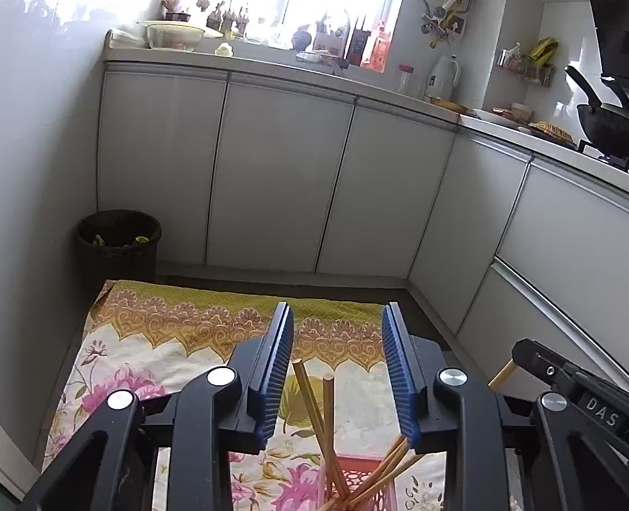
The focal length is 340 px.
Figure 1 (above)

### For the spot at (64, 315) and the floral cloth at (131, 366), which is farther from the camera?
the spot at (64, 315)

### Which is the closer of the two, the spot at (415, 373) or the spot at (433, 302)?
the spot at (415, 373)

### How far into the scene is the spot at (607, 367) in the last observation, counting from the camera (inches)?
20.4 in

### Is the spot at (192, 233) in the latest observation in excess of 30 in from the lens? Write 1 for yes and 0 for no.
1

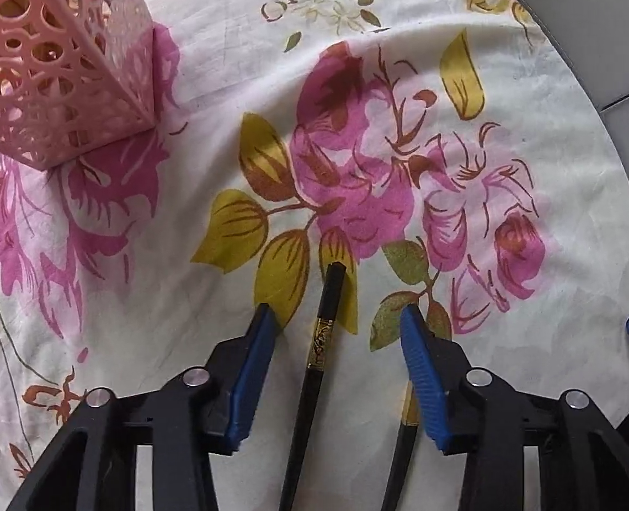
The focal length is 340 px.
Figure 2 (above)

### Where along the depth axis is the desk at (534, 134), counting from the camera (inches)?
5.6 in

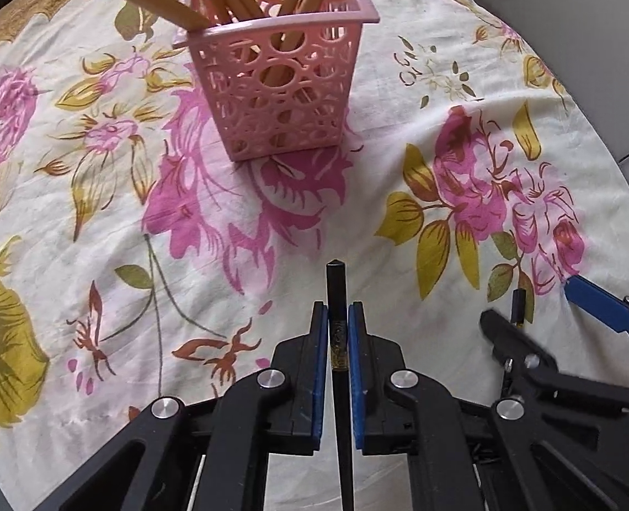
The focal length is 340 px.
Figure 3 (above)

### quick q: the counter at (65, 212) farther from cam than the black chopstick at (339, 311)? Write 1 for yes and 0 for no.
1

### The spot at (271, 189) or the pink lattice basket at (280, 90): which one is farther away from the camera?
the spot at (271, 189)

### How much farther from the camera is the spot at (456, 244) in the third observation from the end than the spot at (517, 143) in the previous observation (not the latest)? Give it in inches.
38.2 in

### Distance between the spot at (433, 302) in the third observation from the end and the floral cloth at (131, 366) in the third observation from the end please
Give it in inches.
41.7 in

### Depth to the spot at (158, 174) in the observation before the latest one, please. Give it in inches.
5.1 in

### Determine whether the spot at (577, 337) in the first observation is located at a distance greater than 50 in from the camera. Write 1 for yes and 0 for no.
0

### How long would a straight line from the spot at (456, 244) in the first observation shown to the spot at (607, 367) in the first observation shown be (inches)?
26.9 in

